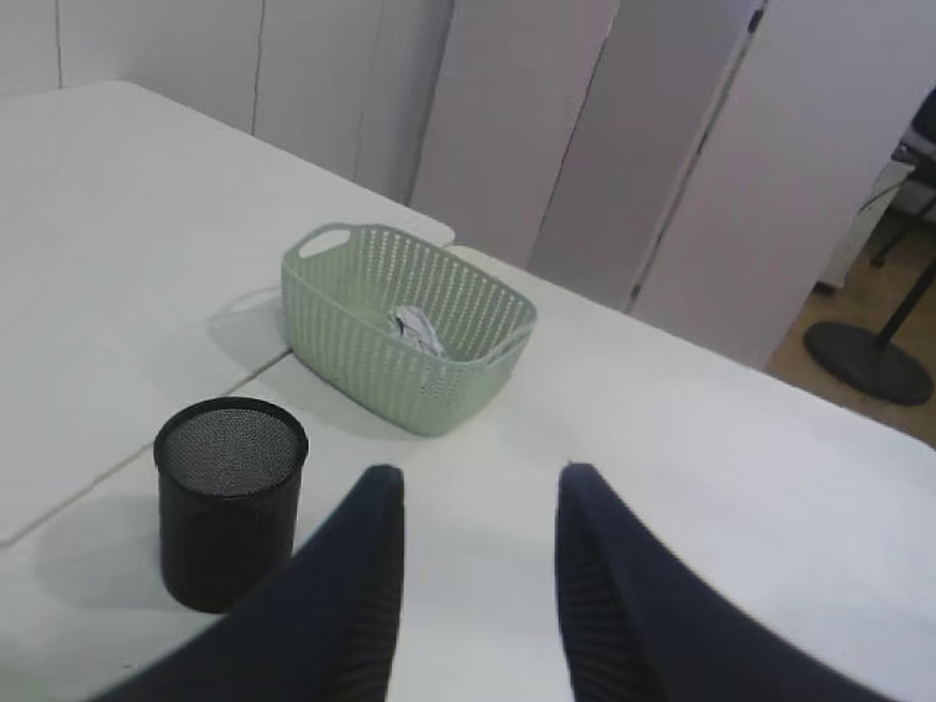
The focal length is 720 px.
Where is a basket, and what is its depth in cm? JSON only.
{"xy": [397, 351], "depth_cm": 55.4}
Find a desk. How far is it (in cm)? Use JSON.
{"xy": [702, 483], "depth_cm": 63.5}
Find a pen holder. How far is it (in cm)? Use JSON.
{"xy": [230, 505], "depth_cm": 38.5}
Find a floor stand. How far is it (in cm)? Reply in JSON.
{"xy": [870, 357], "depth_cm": 227.9}
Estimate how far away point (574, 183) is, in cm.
194.7
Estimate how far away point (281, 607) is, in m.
0.077
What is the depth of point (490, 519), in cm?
54.3
